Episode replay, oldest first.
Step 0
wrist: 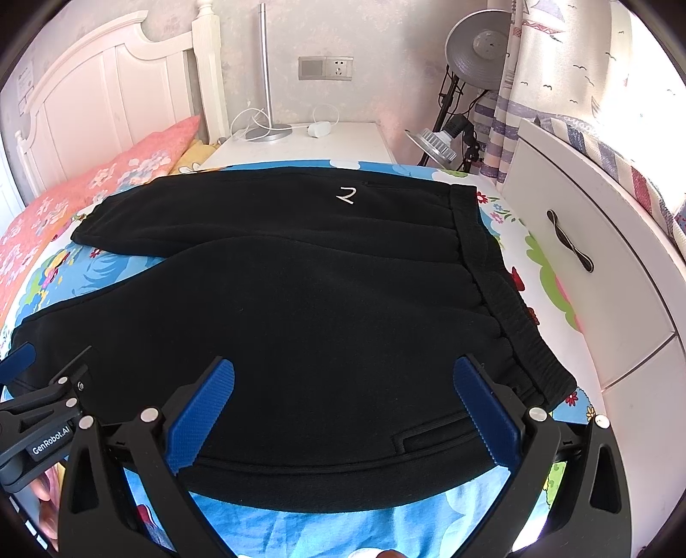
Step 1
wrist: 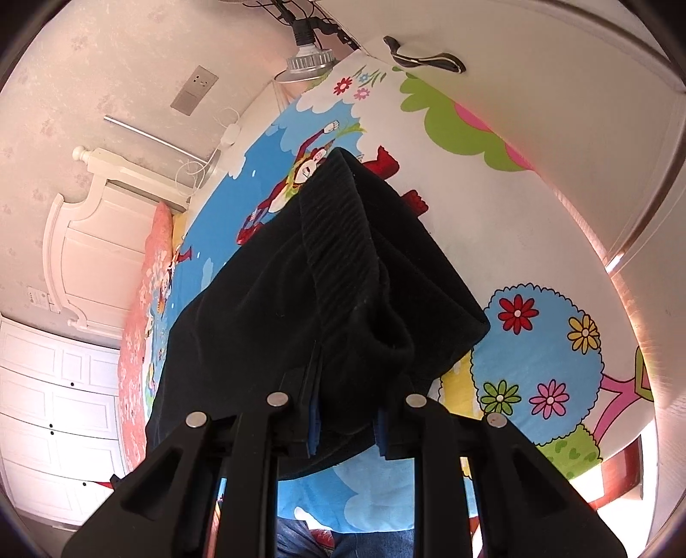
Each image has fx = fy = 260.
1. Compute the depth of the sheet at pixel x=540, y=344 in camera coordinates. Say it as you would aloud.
twelve centimetres
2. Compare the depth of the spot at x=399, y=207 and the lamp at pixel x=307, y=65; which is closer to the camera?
the spot at x=399, y=207
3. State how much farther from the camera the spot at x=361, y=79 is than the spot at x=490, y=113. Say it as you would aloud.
fourteen centimetres
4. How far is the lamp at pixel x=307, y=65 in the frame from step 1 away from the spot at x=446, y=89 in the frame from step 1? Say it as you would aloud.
forty-two centimetres
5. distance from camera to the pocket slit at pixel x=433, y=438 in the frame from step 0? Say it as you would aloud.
seventeen centimetres
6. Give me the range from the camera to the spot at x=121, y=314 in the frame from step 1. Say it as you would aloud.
one hundred thirty-two centimetres
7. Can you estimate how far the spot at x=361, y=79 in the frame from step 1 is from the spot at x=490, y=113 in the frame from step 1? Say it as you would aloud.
twenty-three centimetres
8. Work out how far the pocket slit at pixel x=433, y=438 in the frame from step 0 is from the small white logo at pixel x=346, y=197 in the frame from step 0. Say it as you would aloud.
thirty-three centimetres
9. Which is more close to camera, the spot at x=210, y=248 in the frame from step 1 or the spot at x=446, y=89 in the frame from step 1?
the spot at x=446, y=89 in the frame from step 1
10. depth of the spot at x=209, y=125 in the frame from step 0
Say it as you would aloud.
seventy-one centimetres
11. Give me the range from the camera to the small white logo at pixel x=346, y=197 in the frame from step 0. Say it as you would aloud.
thirty-eight centimetres
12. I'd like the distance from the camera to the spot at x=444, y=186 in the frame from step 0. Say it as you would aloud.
forty centimetres
